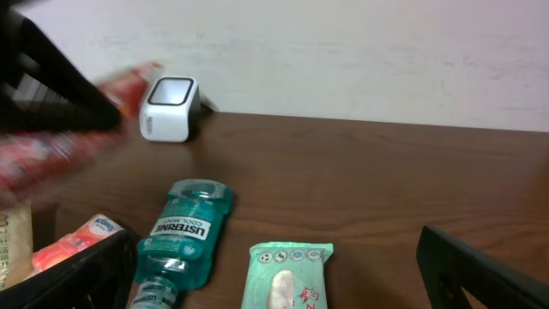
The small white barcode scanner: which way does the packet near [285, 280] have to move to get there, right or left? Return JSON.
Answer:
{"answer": "left"}
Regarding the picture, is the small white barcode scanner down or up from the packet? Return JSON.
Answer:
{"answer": "up"}
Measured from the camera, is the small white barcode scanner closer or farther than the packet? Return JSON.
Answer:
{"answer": "farther"}
